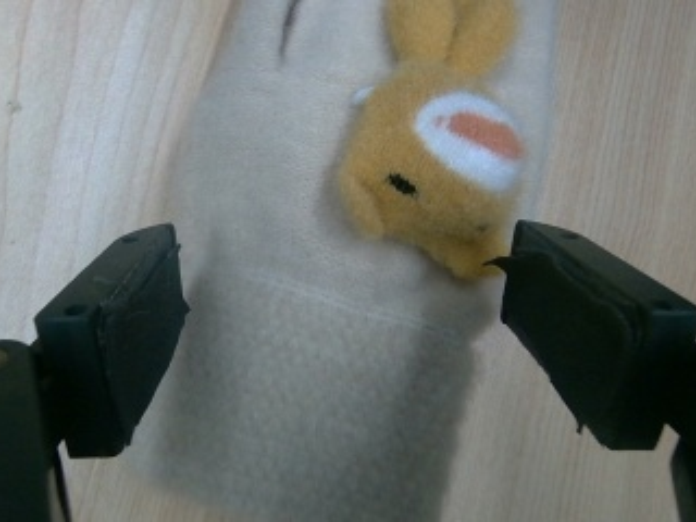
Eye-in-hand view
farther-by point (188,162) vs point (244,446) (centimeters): 2.0
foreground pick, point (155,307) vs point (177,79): point (155,307)
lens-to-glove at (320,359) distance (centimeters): 10.3
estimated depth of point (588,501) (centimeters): 15.2
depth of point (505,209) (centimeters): 9.2
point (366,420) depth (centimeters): 10.3
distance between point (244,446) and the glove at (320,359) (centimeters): 2.5
